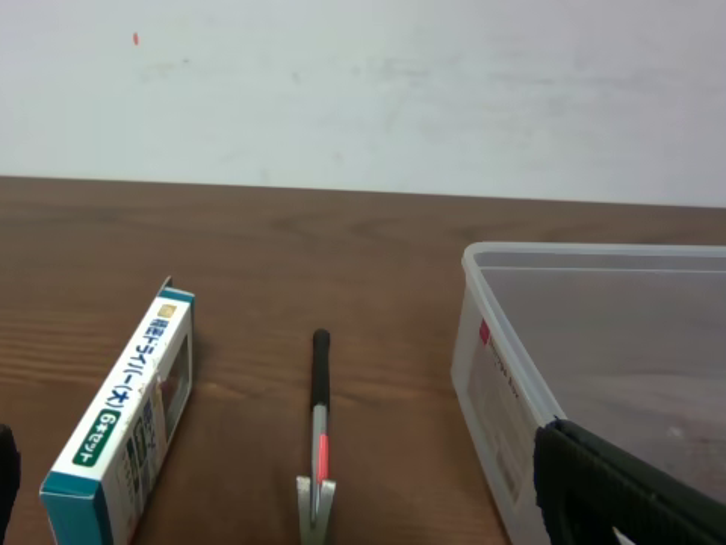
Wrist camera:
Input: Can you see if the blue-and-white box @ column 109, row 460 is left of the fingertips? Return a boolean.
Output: True
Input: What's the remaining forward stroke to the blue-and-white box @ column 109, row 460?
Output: Roughly 7.2 cm.
